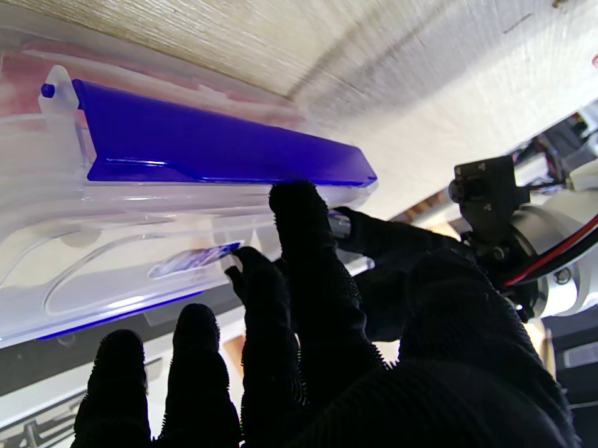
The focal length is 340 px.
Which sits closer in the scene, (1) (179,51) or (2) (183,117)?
(2) (183,117)

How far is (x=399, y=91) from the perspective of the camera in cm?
27.2

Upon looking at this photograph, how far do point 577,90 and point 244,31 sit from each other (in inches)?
24.03

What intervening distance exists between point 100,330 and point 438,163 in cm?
58.2

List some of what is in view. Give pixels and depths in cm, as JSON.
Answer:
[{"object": "blue latch", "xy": [215, 145], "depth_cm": 11.5}]

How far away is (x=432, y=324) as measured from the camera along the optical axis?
0.072 m

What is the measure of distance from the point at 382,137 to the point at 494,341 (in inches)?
11.96

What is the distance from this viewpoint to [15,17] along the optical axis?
0.105 m

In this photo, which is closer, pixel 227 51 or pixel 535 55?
pixel 227 51

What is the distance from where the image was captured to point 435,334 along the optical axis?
2.76 inches

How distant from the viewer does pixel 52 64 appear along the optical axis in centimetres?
12.0

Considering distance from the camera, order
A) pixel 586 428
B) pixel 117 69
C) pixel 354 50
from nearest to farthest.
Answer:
pixel 117 69 → pixel 354 50 → pixel 586 428

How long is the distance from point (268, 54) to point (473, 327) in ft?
0.505

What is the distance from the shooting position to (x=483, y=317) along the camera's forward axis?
70 millimetres

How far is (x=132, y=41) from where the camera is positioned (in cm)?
13.1

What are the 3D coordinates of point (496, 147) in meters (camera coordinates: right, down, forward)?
(0.379, -0.148, 0.668)

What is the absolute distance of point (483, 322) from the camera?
0.069m

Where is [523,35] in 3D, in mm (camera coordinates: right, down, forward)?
(179, -151, 277)
